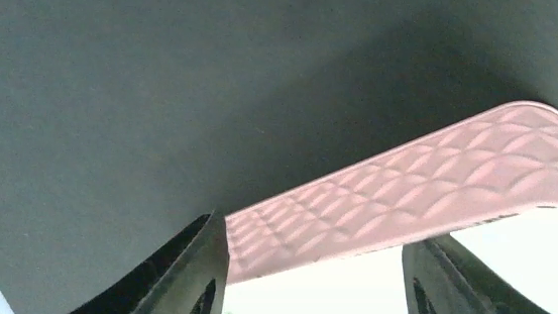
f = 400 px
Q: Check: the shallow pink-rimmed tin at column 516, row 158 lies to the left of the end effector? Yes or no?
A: No.
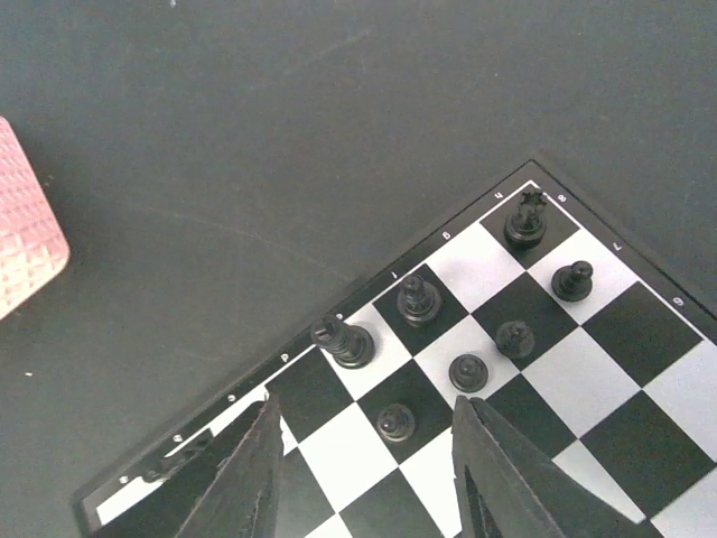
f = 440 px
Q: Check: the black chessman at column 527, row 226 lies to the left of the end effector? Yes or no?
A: No.
